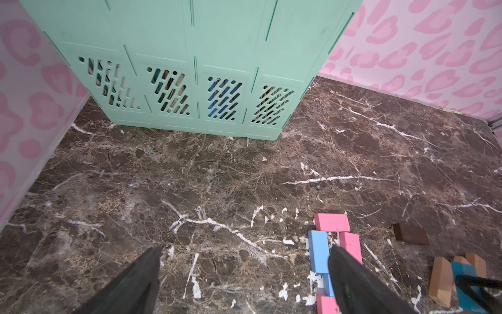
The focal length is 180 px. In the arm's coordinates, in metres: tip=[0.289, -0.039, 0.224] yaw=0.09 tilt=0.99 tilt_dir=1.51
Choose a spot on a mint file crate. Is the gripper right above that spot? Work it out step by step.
Mint file crate: pixel (213, 67)
Where the gripper would land: (214, 258)
Error right in the image ≈ -0.032 m
Error up in the image ≈ 0.206 m
Image right, in the arm's axes = (cos(yaw), sin(yaw)) = (cos(0.09), sin(0.09)) = (0.996, 0.090)
Image up, in the arm's axes = (-sin(yaw), cos(yaw)) = (-0.090, 0.996)
Move = error right * image right + error up * image up = -0.032 * (0.996, 0.090) + 0.206 * (-0.090, 0.996) = (-0.050, 0.202) m
Goal = tip + move = (0.289, -0.039) + (-0.050, 0.202) = (0.239, 0.163) m
Distance to move = sqrt((-0.050)^2 + 0.202^2) = 0.208 m
Lined up (within 0.02 m)? 0.208 >= 0.02, so no
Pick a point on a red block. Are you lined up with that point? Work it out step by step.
Red block: pixel (332, 223)
Where the gripper would land: (214, 258)
Error right in the image ≈ 0.205 m
Error up in the image ≈ 0.052 m
Image right, in the arm's axes = (cos(yaw), sin(yaw)) = (cos(0.09), sin(0.09)) = (0.996, 0.090)
Image up, in the arm's axes = (-sin(yaw), cos(yaw)) = (-0.090, 0.996)
Move = error right * image right + error up * image up = 0.205 * (0.996, 0.090) + 0.052 * (-0.090, 0.996) = (0.200, 0.070) m
Goal = tip + move = (0.289, -0.039) + (0.200, 0.070) = (0.489, 0.031) m
Distance to move = sqrt(0.200^2 + 0.070^2) = 0.212 m
Lined up (within 0.02 m)? 0.212 >= 0.02, so no
